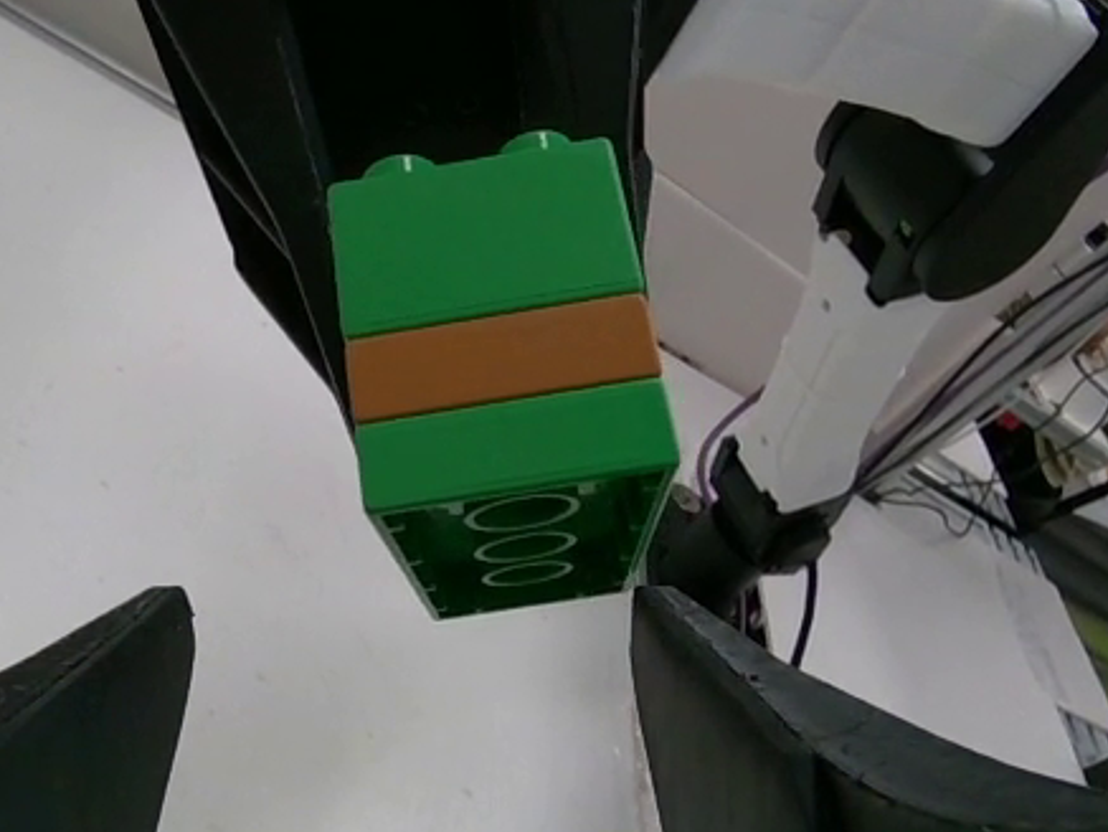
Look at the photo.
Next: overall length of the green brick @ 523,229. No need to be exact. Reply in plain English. I'd guess 3 cm.
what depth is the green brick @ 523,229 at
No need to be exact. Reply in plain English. Maybe 10 cm.
